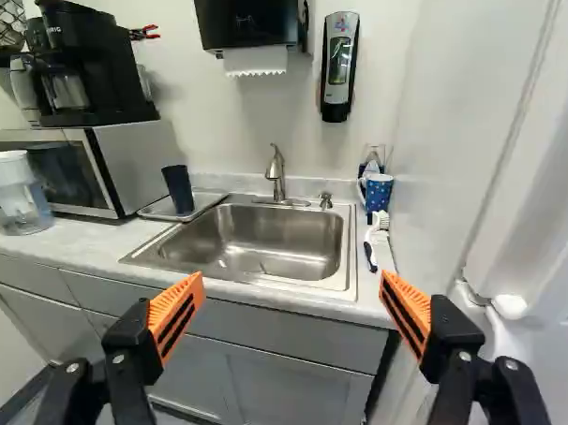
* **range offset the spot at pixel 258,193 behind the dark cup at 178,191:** 0.211 metres
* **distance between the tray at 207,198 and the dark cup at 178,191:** 0.172 metres
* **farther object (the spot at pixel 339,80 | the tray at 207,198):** the tray at 207,198
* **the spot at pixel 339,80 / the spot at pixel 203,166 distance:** 0.695 metres
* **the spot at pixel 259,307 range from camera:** 0.487 metres
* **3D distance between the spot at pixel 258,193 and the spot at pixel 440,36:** 0.778 metres
